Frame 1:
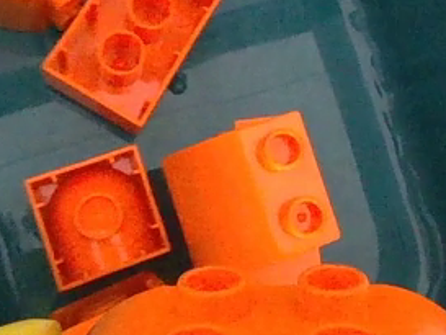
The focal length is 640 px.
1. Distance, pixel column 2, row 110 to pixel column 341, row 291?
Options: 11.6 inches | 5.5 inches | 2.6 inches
5.5 inches
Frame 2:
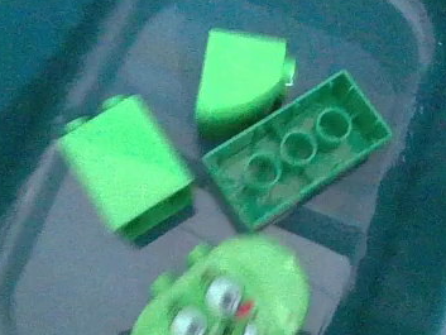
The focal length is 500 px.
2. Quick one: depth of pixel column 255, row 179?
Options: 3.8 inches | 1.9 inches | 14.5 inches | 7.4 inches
7.4 inches
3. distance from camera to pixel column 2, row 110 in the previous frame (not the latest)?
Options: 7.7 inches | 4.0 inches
7.7 inches
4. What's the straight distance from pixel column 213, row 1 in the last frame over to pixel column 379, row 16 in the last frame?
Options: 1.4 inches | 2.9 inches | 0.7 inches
2.9 inches
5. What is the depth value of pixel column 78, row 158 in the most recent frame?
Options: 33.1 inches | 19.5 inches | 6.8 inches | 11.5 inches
6.8 inches
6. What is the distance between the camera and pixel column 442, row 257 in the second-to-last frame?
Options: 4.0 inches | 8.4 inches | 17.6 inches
8.4 inches
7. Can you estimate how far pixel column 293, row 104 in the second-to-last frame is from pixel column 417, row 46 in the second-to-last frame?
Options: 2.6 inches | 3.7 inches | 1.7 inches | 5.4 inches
1.7 inches
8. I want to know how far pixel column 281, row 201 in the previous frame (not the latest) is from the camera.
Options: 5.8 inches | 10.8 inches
5.8 inches
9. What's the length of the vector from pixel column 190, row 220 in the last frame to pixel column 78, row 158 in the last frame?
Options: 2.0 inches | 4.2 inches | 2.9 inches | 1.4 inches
2.0 inches
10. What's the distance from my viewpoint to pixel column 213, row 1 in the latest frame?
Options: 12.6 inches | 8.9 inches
8.9 inches
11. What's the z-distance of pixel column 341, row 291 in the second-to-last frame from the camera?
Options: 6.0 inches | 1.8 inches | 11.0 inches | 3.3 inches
3.3 inches
